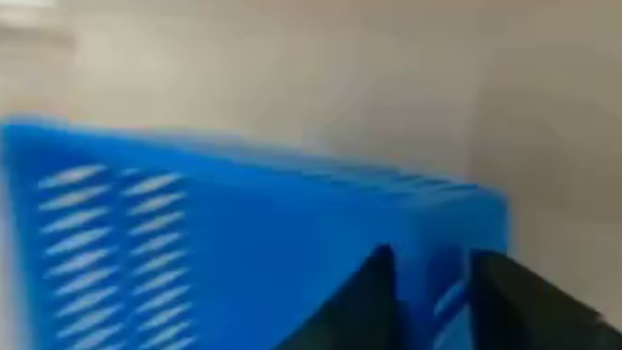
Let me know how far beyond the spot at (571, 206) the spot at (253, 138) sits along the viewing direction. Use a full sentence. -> Taking the spot at (571, 206) as the reference, the spot at (253, 138) is farther away by 8.9 cm.
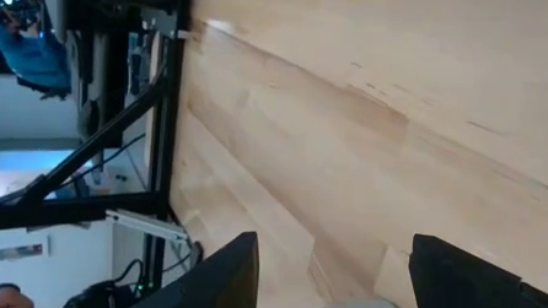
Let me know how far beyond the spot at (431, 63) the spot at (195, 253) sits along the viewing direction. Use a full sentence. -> Taking the spot at (431, 63) as the reference, the spot at (195, 253) is farther away by 37.1 cm.
